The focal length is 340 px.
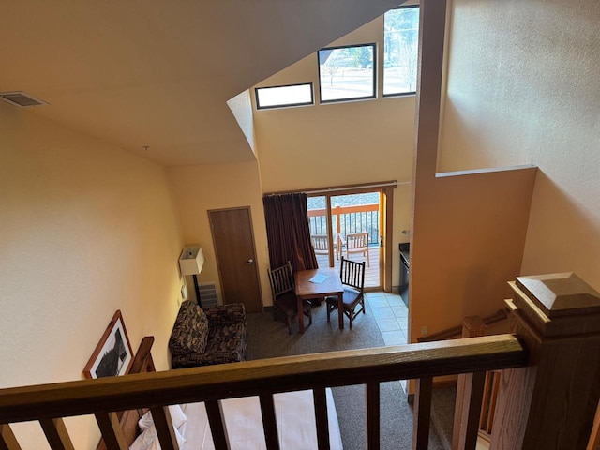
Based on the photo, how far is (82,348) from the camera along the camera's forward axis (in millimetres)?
2338

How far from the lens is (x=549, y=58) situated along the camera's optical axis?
287 centimetres

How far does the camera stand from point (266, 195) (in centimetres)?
537

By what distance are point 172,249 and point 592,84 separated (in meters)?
4.74

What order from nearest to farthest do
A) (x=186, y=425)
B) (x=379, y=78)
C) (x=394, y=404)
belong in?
(x=186, y=425) < (x=394, y=404) < (x=379, y=78)

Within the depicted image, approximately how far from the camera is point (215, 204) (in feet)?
17.1

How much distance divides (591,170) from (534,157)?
0.66 metres

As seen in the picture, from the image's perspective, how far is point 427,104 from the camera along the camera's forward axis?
2945mm

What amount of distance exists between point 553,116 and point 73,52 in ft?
11.3

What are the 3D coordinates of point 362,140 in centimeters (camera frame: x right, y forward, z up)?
(97, 523, 132)

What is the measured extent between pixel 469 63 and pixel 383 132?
1412 millimetres

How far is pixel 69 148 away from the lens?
2424 millimetres

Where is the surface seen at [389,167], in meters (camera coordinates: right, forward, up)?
(1.44, 5.40, 0.93)

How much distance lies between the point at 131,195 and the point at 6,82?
198cm

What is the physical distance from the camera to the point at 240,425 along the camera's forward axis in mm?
3105

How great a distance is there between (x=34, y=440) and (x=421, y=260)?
3196 mm

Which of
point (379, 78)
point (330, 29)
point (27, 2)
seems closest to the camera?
point (27, 2)

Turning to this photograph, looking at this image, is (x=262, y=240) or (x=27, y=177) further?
(x=262, y=240)

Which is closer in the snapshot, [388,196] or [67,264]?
[67,264]

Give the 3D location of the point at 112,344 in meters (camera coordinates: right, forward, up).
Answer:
(-1.53, 2.75, -0.98)

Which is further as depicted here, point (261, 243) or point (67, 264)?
point (261, 243)

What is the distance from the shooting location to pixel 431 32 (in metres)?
2.71

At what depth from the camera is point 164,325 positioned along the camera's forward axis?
13.3 feet
